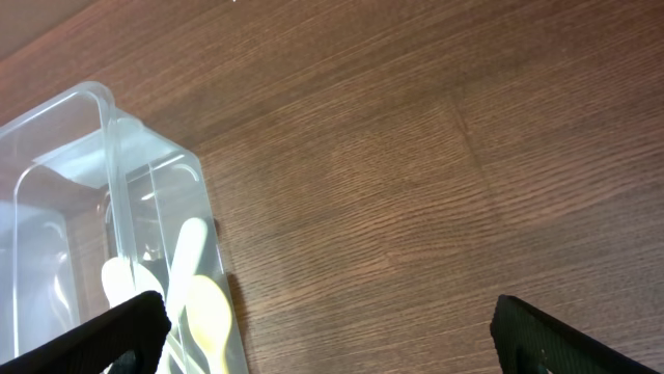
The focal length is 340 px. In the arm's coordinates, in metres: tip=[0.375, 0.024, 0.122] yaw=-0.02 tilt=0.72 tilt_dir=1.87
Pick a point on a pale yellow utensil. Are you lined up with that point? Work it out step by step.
Pale yellow utensil: at (209, 306)
Where the gripper would land if lowered vertically: (383, 287)
Gap right in the image ~ -0.121 m
Gap up in the image ~ -0.014 m
Image right, in the arm's axes = (cos(yaw), sin(yaw)) = (cos(-0.02), sin(-0.02)) = (1.000, -0.020)
Image up, in the arm's axes = (-sin(yaw), cos(yaw)) = (0.020, 1.000)
Move = gap right * image right + gap up * image up = -0.121 * (1.000, -0.020) + (-0.014) * (0.020, 1.000) = (-0.121, -0.012) m
New position = tip + move = (0.375, 0.024) + (-0.121, -0.012) = (0.254, 0.012) m
Distance to move = sqrt((-0.121)**2 + (-0.012)**2) = 0.122 m
Lined up (within 0.02 m)? 0.122 >= 0.02, so no
